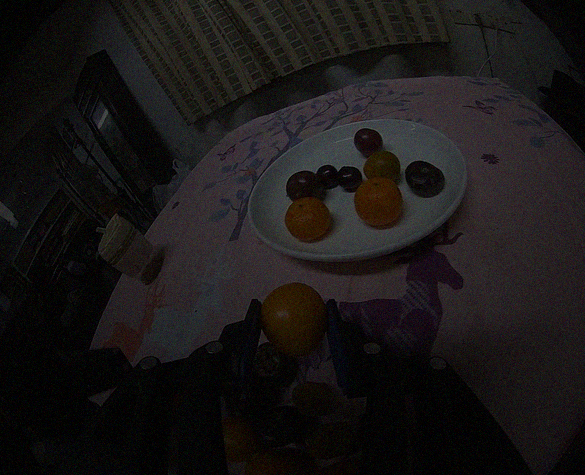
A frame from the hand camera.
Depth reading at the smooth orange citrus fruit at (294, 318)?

Around 0.103 m.

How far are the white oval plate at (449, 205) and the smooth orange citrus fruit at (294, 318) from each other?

Around 0.149 m.

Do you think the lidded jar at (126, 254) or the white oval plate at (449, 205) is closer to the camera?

The white oval plate.

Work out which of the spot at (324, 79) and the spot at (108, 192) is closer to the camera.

The spot at (324, 79).

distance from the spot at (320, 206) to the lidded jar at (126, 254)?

Around 0.314 m.

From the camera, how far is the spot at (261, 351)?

Around 0.159 m.

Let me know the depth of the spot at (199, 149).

Around 1.075 m.

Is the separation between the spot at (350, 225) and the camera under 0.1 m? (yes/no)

No.

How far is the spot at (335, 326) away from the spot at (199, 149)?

Around 1.261 m.

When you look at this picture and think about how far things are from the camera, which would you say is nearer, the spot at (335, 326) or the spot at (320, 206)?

The spot at (335, 326).

